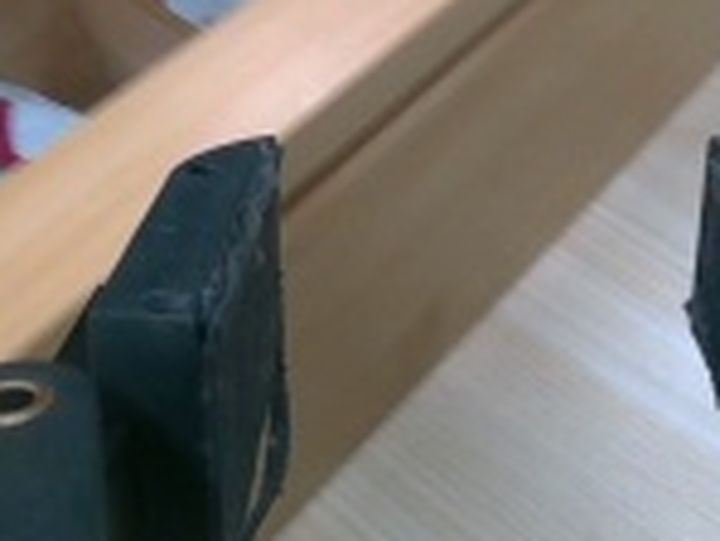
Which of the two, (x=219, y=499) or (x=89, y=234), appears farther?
(x=89, y=234)

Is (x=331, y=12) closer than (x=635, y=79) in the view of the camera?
Yes

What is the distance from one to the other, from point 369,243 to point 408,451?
0.183ft

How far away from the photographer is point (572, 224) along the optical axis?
0.760 ft

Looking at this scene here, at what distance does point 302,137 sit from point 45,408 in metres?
0.07

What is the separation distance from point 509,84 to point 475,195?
2.2 cm

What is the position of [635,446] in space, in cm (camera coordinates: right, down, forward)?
(5.2, 3.3, 20.2)

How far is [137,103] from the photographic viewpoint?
5.62 inches

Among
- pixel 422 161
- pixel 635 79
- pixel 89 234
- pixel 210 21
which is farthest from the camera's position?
pixel 635 79

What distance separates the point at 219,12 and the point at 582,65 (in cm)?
6.8

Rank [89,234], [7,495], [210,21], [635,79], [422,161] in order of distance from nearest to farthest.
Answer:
[7,495], [89,234], [422,161], [210,21], [635,79]

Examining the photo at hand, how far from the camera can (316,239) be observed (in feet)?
0.51

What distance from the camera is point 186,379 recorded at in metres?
0.07

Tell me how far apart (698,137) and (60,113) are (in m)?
0.14

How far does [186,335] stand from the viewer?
69mm

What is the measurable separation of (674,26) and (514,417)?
0.09 metres

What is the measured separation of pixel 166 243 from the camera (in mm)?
79

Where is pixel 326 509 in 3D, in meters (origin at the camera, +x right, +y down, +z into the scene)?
(-0.006, 0.044, 0.204)

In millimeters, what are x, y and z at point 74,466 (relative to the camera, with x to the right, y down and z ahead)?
(-17, 11, 64)

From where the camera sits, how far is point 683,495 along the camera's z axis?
0.20 metres

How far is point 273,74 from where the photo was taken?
0.471ft

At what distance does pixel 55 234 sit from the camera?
0.431 ft
